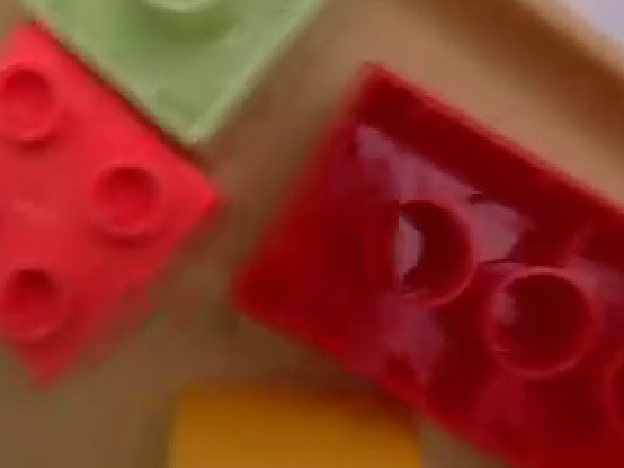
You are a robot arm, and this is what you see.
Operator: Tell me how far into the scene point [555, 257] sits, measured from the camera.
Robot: about 10.6cm
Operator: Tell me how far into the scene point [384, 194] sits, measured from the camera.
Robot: about 10.5cm
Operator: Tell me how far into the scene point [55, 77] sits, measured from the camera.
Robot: about 10.1cm
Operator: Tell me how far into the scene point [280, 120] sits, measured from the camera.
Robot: about 12.4cm
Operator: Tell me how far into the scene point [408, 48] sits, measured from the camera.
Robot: about 12.3cm
